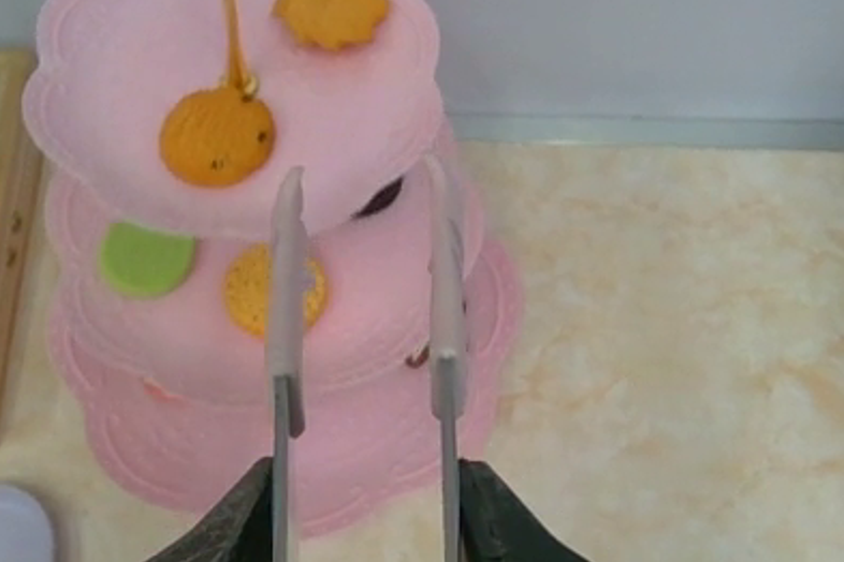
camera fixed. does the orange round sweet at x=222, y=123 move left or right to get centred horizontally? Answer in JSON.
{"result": "right"}
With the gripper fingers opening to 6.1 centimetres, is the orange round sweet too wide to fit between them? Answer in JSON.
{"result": false}
